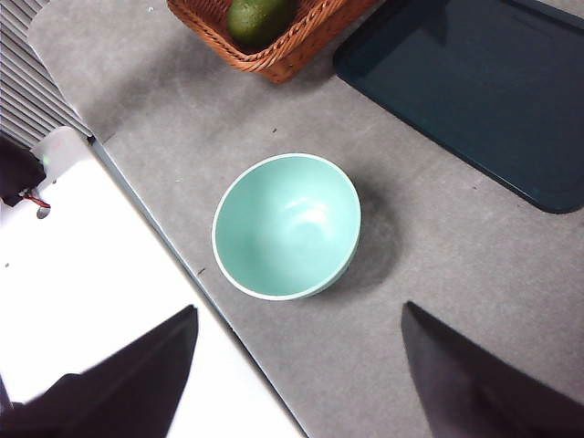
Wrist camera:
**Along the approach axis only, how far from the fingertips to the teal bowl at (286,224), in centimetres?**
~23.7 centimetres.

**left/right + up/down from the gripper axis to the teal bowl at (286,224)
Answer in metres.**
0.011 metres to the left; 0.066 metres down.

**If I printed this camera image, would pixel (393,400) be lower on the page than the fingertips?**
Yes.

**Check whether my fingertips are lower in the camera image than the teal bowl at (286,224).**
Yes.

